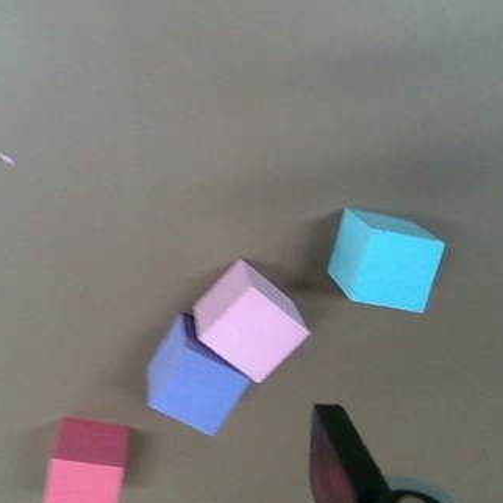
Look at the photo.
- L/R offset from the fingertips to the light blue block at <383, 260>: right 16.8 cm
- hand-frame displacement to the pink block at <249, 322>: right 6.9 cm, down 5.4 cm, forward 29.8 cm
